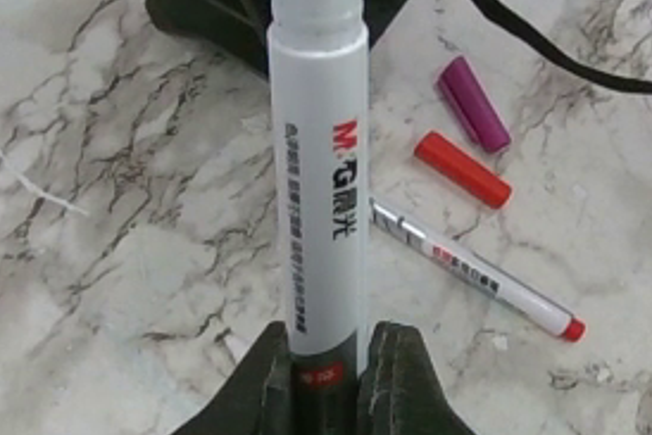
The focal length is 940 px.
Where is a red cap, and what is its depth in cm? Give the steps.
Location: (462, 167)
Edge pixels: (421, 141), (507, 201)
Size in pixels = √((507 − 421)² + (201 − 141)²) = 105 px
Physical size ≈ 4.1 cm
Depth = focal length × physical size / size in pixels = 940 × 4.1 / 105 = 36.7 cm
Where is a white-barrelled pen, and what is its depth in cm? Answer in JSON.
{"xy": [320, 101], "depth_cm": 9.3}
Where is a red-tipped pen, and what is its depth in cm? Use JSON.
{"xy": [474, 272], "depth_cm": 35.2}
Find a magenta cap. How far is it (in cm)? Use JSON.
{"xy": [474, 101], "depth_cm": 38.1}
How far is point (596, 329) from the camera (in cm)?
37.2
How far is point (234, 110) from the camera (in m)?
0.347
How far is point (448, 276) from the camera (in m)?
0.355
